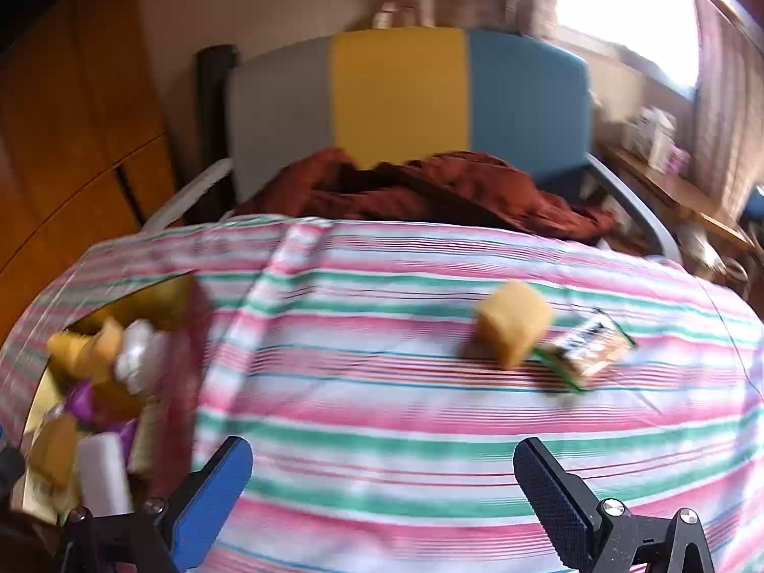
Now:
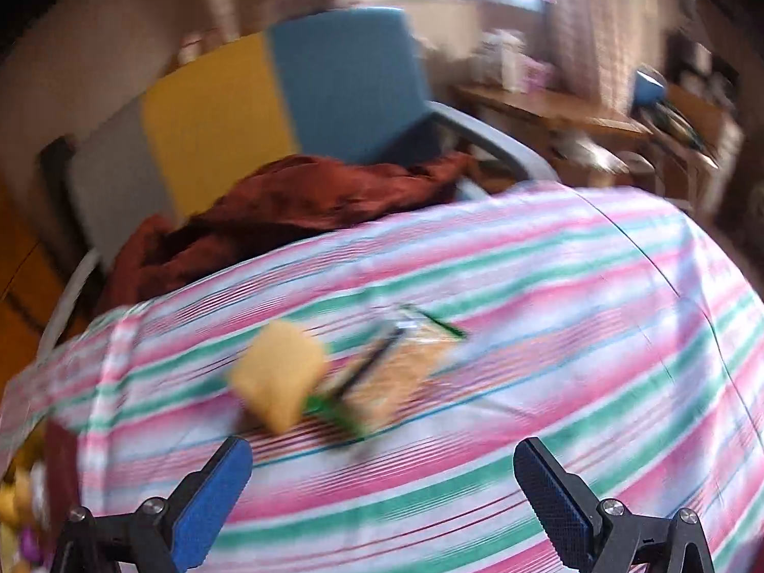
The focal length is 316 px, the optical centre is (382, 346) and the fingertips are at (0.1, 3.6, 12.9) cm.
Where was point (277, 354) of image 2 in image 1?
[524, 305]
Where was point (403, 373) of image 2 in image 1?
[602, 355]
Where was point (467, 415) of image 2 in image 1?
[631, 399]
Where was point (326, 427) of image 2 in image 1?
[541, 375]
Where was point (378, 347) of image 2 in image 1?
[588, 331]
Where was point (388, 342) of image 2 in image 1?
[594, 330]
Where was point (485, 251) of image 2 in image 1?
[642, 296]
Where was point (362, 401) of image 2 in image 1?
[579, 363]
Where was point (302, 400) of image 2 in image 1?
[530, 348]
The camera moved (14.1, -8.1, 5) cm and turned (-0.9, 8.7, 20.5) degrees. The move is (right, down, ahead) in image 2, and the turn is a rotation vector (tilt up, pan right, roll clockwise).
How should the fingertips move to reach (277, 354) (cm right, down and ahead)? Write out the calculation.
Same point in image 1: (524, 305)
Lens distortion: too large to triangulate
Depth ≈ 22.0 cm
Right of the camera ≈ -7.6 cm
Down from the camera ≈ 0.6 cm
From the fingertips = (right, down, depth) - fingertips = (-7.6, 0.6, 22.0) - (0.1, 3.6, 12.9) = (-7.7, -3.0, 9.1) cm
If I closed now, would that point be between the fingertips? no
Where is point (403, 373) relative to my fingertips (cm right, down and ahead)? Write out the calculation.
Same point in image 1: (602, 355)
Lens distortion: too large to triangulate
Depth ≈ 21.6 cm
Right of the camera = (x - centre x) * depth / focal length = (403 - 382) * 21.6 / 316 = 1.4 cm
Down from the camera = (y - centre y) * depth / focal length = (373 - 346) * 21.6 / 316 = 1.8 cm
From the fingertips = (right, down, depth) - fingertips = (1.4, 1.8, 21.6) - (0.1, 3.6, 12.9) = (1.3, -1.8, 8.7) cm
If I closed now, would that point be between the fingertips? no
